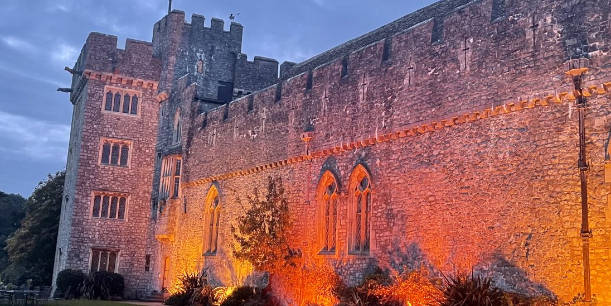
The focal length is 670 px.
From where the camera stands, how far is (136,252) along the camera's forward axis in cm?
2775

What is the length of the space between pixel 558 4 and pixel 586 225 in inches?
154

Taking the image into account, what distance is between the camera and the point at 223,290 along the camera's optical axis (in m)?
20.9

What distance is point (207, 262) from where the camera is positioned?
2280 cm

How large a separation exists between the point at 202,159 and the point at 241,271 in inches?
210

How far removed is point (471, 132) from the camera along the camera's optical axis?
1325 cm

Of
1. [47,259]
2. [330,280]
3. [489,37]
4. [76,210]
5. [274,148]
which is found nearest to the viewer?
[489,37]

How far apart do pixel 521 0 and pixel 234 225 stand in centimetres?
1202

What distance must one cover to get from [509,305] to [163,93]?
20.1 m

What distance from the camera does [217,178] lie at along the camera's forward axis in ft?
75.4

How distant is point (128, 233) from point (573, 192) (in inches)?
811

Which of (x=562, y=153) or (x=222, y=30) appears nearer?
(x=562, y=153)

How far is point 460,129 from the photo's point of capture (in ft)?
44.5

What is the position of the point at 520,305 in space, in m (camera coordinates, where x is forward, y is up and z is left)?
(11.26, -2.55, -3.62)

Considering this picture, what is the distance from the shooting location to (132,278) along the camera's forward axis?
27.4 m

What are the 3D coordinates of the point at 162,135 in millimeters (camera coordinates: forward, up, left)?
(28130, 745, 6036)

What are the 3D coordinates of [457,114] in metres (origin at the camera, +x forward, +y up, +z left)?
(13.58, 0.78, -3.10)

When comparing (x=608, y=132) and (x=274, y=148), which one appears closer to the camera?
(x=608, y=132)

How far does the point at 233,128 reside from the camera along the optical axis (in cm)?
2242

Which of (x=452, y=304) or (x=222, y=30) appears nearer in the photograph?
(x=452, y=304)

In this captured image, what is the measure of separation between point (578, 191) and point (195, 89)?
17.7m

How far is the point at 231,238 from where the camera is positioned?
2128 centimetres

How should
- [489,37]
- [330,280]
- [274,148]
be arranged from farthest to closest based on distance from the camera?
[274,148]
[330,280]
[489,37]
